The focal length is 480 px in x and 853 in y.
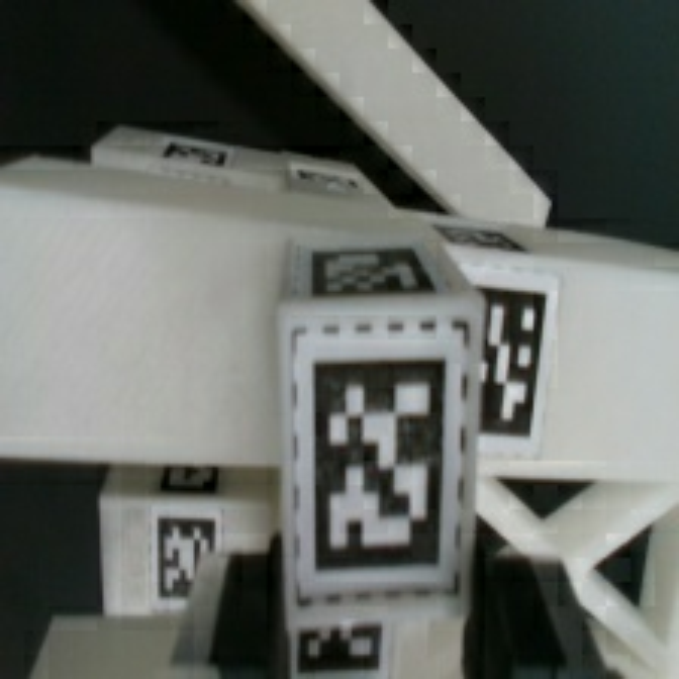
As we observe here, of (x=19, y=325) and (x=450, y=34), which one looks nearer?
(x=19, y=325)

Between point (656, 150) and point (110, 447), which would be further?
point (656, 150)

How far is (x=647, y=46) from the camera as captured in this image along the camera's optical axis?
230 mm

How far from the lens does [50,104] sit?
6.80 inches

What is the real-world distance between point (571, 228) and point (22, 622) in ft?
0.875

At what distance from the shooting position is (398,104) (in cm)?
17.4

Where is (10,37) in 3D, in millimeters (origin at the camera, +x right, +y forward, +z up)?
(-116, 166, 58)

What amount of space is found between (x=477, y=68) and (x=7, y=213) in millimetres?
176

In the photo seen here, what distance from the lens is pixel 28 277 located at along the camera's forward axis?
0.102 meters

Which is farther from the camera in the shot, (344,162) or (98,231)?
(344,162)

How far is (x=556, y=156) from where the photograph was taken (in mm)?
226

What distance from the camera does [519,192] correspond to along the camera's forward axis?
0.192 meters

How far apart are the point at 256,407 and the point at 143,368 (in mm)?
26

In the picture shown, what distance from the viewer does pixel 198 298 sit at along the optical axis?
10.9 centimetres

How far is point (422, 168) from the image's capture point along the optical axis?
180mm

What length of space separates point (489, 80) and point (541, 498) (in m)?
0.121

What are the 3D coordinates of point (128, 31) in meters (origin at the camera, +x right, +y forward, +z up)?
(-0.078, 0.175, 0.062)

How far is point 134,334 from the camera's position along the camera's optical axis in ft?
0.353

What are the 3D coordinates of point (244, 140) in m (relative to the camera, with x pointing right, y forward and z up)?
(-0.040, 0.191, 0.043)

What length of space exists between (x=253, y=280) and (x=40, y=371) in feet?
0.154

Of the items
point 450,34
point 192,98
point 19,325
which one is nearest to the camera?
point 19,325

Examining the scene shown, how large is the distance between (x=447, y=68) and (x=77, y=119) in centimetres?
14.6

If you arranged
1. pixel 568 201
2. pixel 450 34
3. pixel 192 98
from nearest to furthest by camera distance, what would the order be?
1. pixel 192 98
2. pixel 450 34
3. pixel 568 201
